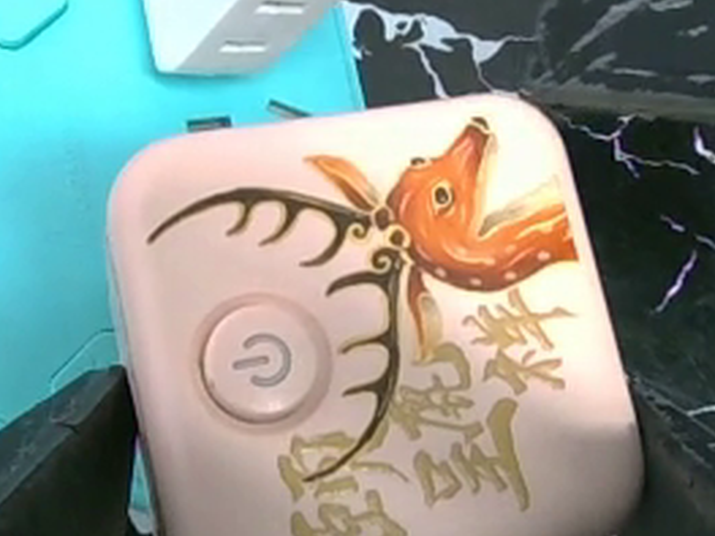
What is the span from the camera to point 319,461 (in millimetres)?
116

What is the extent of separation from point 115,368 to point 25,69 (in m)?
0.060

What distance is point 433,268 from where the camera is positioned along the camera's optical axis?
123 millimetres

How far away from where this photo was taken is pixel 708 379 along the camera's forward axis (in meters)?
0.224

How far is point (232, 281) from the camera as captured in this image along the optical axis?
118 mm

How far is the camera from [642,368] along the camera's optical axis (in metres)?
0.223

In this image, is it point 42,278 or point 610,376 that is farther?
point 42,278

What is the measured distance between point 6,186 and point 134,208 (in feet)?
0.201

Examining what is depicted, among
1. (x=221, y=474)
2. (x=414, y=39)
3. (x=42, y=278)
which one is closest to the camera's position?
(x=221, y=474)

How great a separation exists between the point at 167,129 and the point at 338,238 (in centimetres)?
6.7

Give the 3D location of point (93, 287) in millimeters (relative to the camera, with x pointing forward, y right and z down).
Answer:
(170, -42, 3)

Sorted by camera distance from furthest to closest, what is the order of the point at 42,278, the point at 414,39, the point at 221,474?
1. the point at 414,39
2. the point at 42,278
3. the point at 221,474

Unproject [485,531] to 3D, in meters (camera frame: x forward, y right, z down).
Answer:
(0.118, 0.014, 0.030)

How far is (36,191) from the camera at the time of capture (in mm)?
171

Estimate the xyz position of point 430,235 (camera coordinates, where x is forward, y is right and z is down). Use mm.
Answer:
(124, 9, -4)

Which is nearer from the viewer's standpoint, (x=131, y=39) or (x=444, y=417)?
(x=444, y=417)

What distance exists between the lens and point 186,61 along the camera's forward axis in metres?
0.171

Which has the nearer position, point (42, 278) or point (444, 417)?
point (444, 417)

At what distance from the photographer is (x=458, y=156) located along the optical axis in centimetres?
12.7

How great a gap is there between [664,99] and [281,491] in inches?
2.41

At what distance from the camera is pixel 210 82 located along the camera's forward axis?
182 mm

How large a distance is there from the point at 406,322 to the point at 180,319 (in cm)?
2.5

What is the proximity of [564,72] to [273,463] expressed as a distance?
5.9 cm
